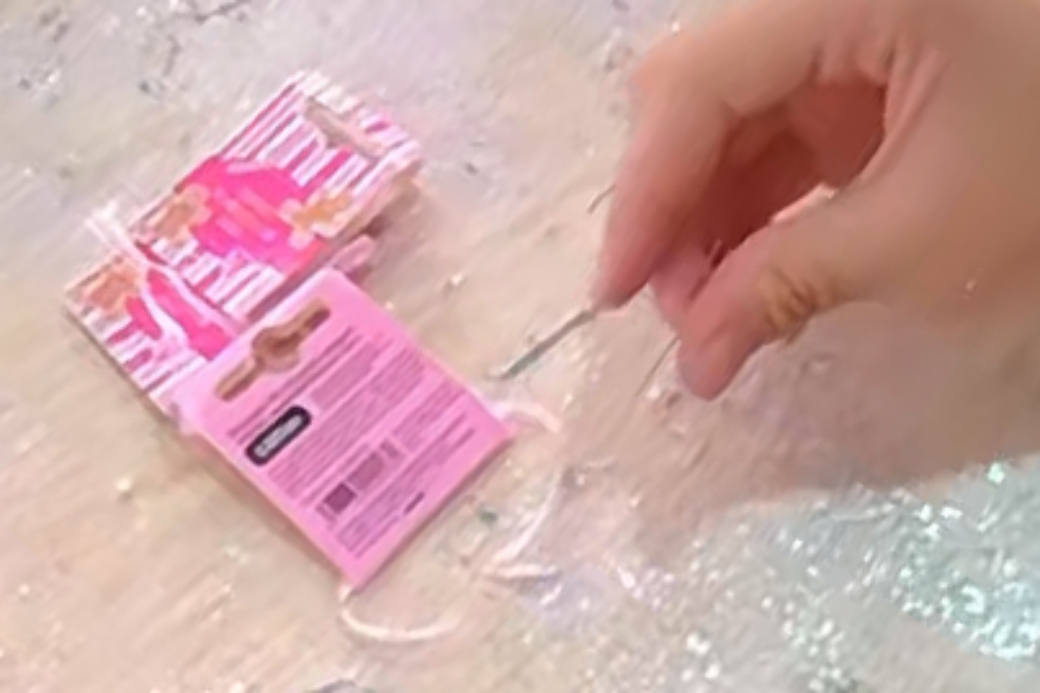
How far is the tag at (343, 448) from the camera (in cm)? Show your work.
Edge pixels: (239, 339), (431, 520)
True size ~ 5.5 cm
Size in the image = sqrt((431 - 239)**2 + (520 - 339)**2) = 264 px
Focal length ~ 1470 px
Depth = focal length * true size / size in the image = 1470 * 5.5 / 264 = 30.6 cm
